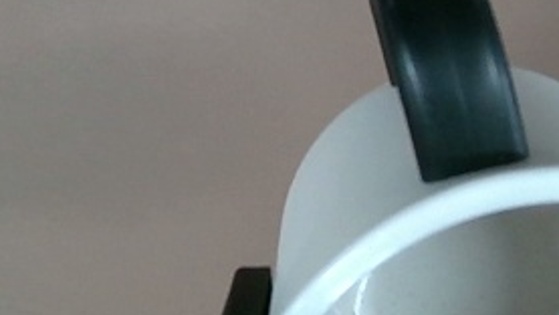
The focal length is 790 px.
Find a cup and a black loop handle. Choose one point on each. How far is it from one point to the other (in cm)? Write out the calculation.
Cup: pixel (549, 263), depth ≈ 19.2 cm
Black loop handle: pixel (436, 31), depth ≈ 11.2 cm
Difference across the image ≈ 6.8 cm
Depth difference = 19.2 - 11.2 = 8.0 cm
Distance = sqrt(difference across the image^2 + depth difference^2) = sqrt(6.8^2 + 8.0^2) = 10.5 cm
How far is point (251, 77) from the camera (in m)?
0.44
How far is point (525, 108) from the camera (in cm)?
14.5
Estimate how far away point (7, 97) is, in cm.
45.4
